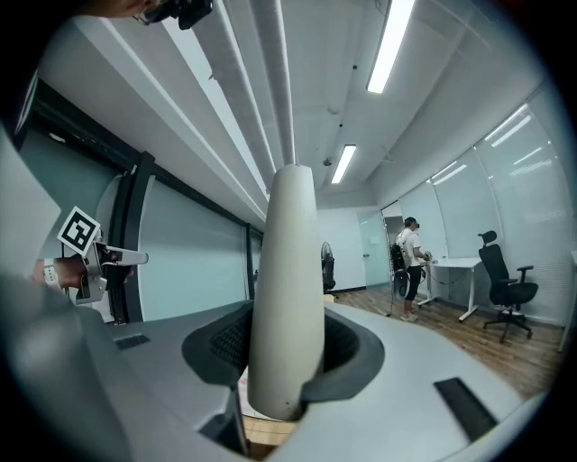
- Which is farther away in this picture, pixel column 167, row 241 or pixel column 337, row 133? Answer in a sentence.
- Pixel column 337, row 133, it's more distant.
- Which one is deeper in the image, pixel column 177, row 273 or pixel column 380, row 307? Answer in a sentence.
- The more distant is pixel column 380, row 307.
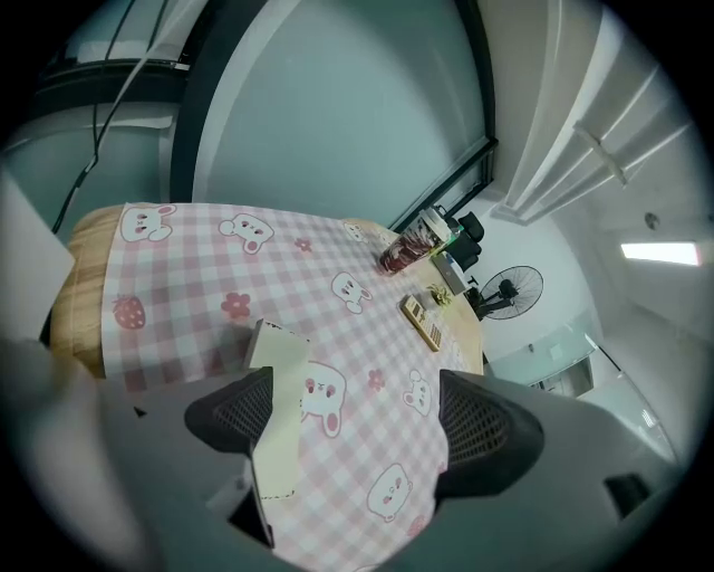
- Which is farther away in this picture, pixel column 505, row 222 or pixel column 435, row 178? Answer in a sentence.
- Pixel column 505, row 222, it's more distant.
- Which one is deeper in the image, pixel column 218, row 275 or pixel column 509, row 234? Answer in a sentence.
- The more distant is pixel column 509, row 234.
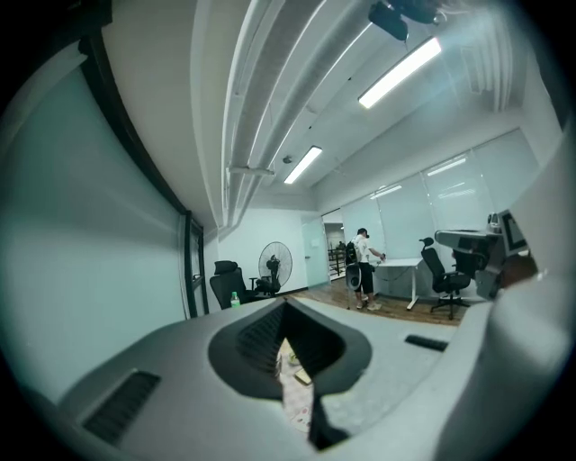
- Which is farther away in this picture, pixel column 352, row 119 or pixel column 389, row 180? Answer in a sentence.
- Pixel column 389, row 180, it's more distant.
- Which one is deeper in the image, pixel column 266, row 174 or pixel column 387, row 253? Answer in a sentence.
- The more distant is pixel column 387, row 253.
